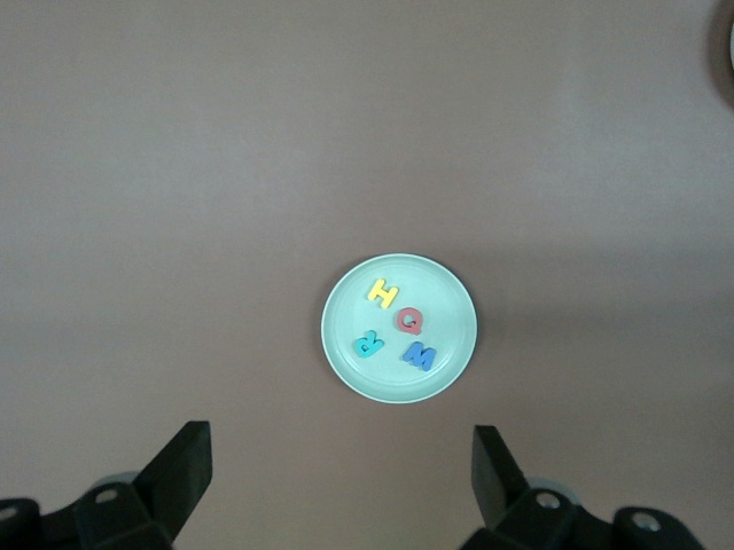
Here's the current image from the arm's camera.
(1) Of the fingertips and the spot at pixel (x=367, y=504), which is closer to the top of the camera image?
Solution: The fingertips are nearer the top of the camera image than the spot at pixel (x=367, y=504).
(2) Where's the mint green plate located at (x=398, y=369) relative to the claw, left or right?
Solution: The answer is right.
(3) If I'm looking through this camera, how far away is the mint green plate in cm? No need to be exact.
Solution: 60 cm.
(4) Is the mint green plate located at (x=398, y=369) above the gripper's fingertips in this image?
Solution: Yes.
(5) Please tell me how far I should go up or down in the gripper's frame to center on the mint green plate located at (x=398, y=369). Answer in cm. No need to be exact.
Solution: Go 10 cm down.
